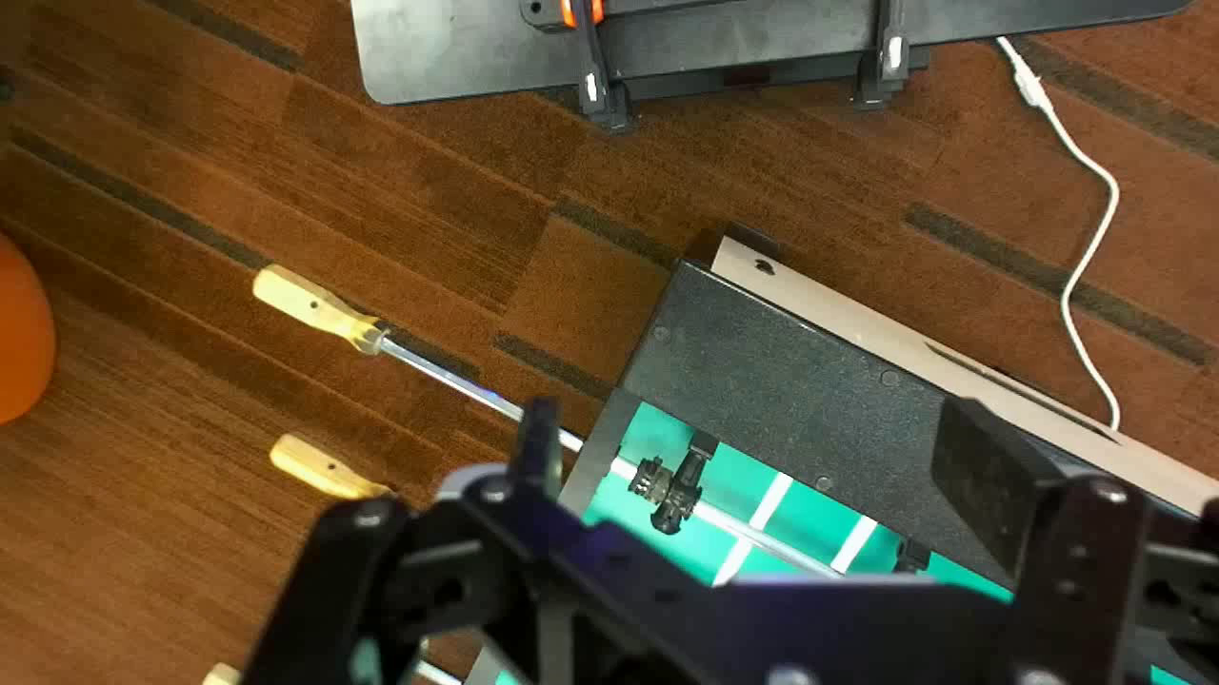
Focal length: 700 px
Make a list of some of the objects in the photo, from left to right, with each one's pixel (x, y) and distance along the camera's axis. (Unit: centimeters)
orange ball: [27, 328], 186.5 cm
black metal plate: [788, 393], 54.9 cm
white cable: [1029, 86], 126.8 cm

